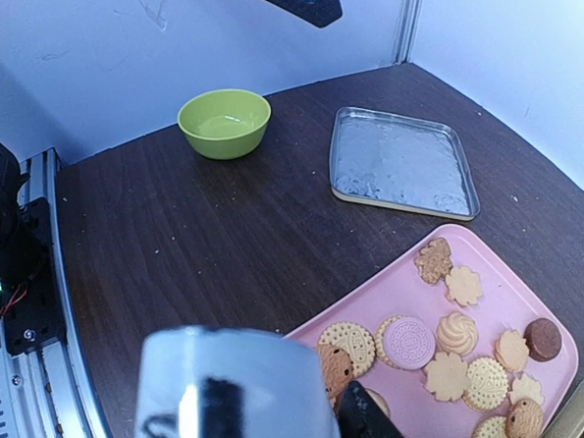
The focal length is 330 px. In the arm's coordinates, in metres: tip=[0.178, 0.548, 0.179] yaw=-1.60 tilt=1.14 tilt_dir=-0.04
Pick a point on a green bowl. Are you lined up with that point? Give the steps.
Green bowl: at (223, 123)
Where the gripper would land if lowered vertically: (278, 436)
Gap right in the picture ≈ -0.068 m
Gap up in the picture ≈ 0.359 m
Picture right, in the arm's axes = (cos(yaw), sin(yaw)) = (cos(-1.60), sin(-1.60)) = (-0.029, -1.000)
Picture up, in the arm's axes = (-sin(yaw), cos(yaw)) = (1.000, -0.029)
Move = gap right * picture right + gap up * picture up = -0.068 * (-0.029, -1.000) + 0.359 * (1.000, -0.029) = (0.361, 0.058) m
New position = tip + move = (0.178, 0.548) + (0.361, 0.058) = (0.539, 0.606) m
Length of the move = sqrt(0.361^2 + 0.058^2) = 0.366 m
Lined up (within 0.02 m)? 0.366 >= 0.02, so no
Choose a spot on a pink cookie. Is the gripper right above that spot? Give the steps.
Pink cookie: at (408, 339)
Where the gripper would land if lowered vertically: (278, 436)
Gap right in the picture ≈ 0.105 m
Gap up in the picture ≈ 0.067 m
Picture right, in the arm's axes = (cos(yaw), sin(yaw)) = (cos(-1.60), sin(-1.60)) = (-0.029, -1.000)
Picture up, in the arm's axes = (-sin(yaw), cos(yaw)) = (1.000, -0.029)
Move = gap right * picture right + gap up * picture up = 0.105 * (-0.029, -1.000) + 0.067 * (1.000, -0.029) = (0.064, -0.107) m
New position = tip + move = (0.178, 0.548) + (0.064, -0.107) = (0.242, 0.441) m
Length of the move = sqrt(0.064^2 + (-0.107)^2) = 0.125 m
Lined up (within 0.02 m)? 0.125 >= 0.02, so no
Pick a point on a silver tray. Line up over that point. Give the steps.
Silver tray: at (391, 161)
Where the gripper would land if lowered vertically: (278, 436)
Gap right in the picture ≈ 0.147 m
Gap up in the picture ≈ 0.299 m
Picture right, in the arm's axes = (cos(yaw), sin(yaw)) = (cos(-1.60), sin(-1.60)) = (-0.029, -1.000)
Picture up, in the arm's axes = (-sin(yaw), cos(yaw)) = (1.000, -0.029)
Move = gap right * picture right + gap up * picture up = 0.147 * (-0.029, -1.000) + 0.299 * (1.000, -0.029) = (0.295, -0.156) m
New position = tip + move = (0.178, 0.548) + (0.295, -0.156) = (0.473, 0.392) m
Length of the move = sqrt(0.295^2 + (-0.156)^2) = 0.334 m
Lined up already (within 0.02 m)? 0.334 >= 0.02, so no
